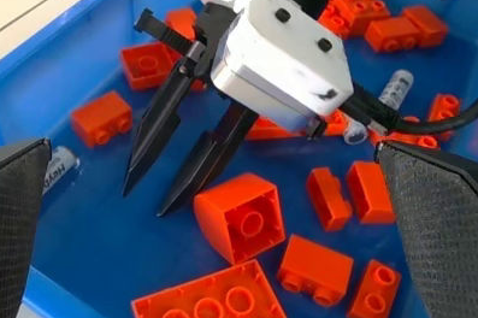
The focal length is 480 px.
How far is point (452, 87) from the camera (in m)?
0.307
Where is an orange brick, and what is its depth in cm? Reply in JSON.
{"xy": [317, 270], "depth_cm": 20.7}
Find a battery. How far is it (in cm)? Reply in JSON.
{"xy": [394, 93], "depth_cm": 28.4}
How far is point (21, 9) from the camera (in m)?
0.340
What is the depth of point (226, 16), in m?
0.199
